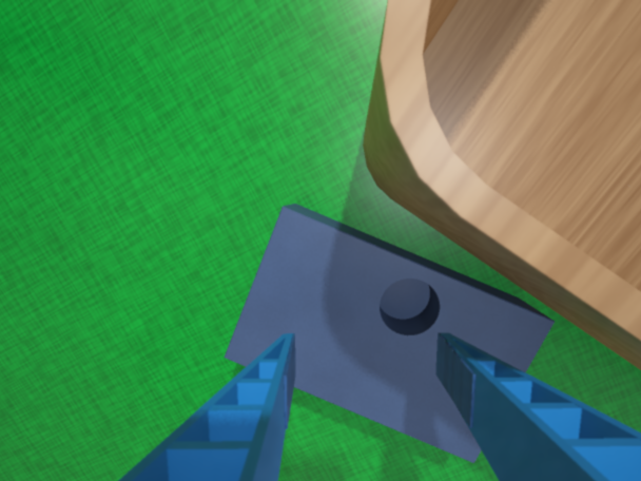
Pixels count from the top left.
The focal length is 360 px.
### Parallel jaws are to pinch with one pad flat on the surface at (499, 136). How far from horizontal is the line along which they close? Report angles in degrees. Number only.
90

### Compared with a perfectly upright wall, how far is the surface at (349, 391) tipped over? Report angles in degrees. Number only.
90

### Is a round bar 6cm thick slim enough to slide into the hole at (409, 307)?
No

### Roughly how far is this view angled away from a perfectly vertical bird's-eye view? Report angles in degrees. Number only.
9

